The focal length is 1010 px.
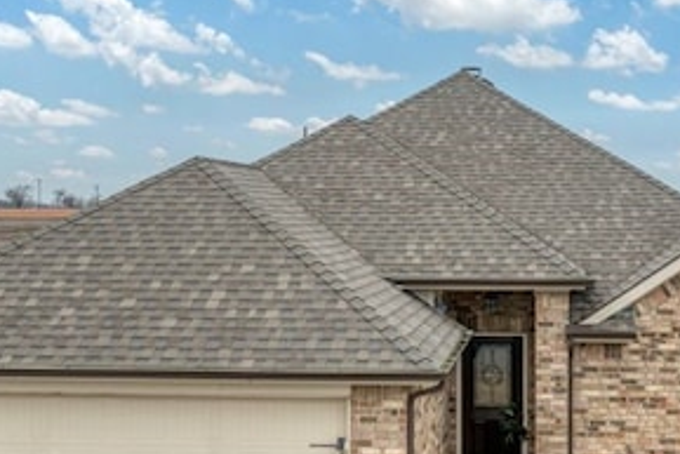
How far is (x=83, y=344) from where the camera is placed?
9.80 meters

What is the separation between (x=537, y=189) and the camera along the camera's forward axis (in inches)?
640

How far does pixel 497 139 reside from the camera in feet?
57.4

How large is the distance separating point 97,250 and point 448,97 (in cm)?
897

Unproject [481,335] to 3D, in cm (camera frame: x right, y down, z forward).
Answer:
(194, 149, 1384)

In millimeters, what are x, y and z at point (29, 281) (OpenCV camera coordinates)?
(-3332, 589, 10960)

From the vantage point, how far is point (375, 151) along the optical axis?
16295 mm

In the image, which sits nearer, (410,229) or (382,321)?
(382,321)

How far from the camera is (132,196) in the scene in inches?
487

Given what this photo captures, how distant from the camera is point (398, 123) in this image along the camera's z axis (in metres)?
18.1

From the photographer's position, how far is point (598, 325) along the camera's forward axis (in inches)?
492

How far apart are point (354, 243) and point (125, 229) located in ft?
10.9

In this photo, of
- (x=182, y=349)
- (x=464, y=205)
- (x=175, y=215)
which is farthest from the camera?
(x=464, y=205)

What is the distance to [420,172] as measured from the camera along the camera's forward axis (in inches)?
612

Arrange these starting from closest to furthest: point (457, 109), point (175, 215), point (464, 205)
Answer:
1. point (175, 215)
2. point (464, 205)
3. point (457, 109)

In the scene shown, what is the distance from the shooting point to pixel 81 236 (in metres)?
11.7

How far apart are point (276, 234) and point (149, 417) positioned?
9.05 feet

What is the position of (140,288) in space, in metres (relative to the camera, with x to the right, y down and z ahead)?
(-2.10, 0.65, 10.67)

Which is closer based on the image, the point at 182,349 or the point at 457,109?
the point at 182,349

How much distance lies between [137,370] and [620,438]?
6.44 metres

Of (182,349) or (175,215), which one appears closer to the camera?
(182,349)

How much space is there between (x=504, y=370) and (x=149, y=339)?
587 centimetres

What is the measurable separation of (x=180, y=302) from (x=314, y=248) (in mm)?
2040
